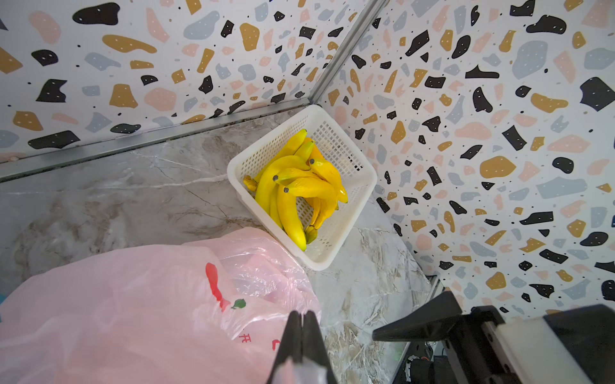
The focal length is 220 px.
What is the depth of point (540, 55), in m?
0.42
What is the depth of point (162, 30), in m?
0.32
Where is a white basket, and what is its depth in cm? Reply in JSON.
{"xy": [332, 133], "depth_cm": 59.1}
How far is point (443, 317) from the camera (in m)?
0.19
